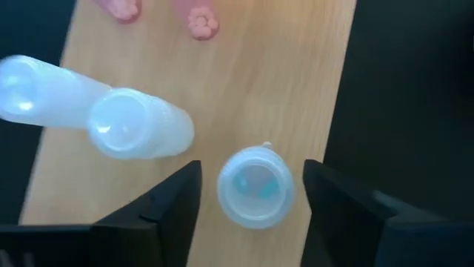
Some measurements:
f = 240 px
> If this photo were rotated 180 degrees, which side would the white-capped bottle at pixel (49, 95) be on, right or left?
right
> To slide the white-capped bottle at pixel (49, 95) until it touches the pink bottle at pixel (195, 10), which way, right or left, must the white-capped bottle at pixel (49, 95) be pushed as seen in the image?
right
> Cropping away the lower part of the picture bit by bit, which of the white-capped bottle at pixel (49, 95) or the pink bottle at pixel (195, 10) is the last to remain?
the pink bottle
